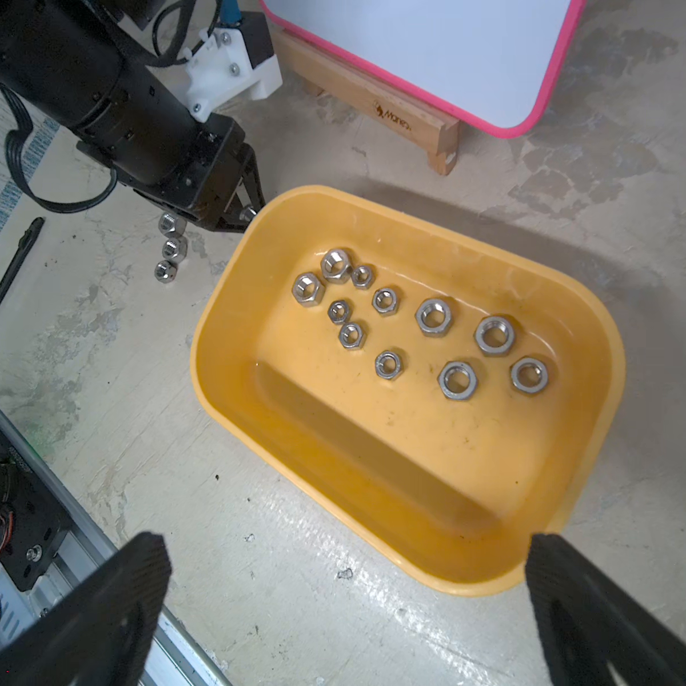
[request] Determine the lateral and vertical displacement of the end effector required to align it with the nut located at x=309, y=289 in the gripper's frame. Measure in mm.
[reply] left 34 mm / down 23 mm
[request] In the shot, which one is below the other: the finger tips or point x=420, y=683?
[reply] point x=420, y=683
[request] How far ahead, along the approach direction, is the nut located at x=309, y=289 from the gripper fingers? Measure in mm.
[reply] 248 mm
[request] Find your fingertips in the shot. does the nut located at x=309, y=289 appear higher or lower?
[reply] higher
